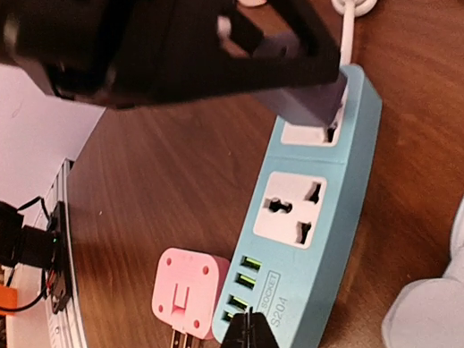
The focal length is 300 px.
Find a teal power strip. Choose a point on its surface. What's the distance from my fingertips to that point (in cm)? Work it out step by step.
Where the fingertips would meet: at (248, 326), depth ≈ 9.2 cm
Teal power strip: at (289, 282), depth ≈ 12.8 cm
Forward = object depth - fingertip depth = 12.8 - 9.2 = 3.6 cm
Right of the fingertips ≈ 1.9 cm
Down from the fingertips ≈ -0.2 cm
Distance = √(forward² + right² + down²) = √(3.6² + 1.9² + (-0.2)²) = 4.1 cm
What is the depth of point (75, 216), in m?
0.415
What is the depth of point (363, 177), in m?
0.144
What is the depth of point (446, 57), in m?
0.141
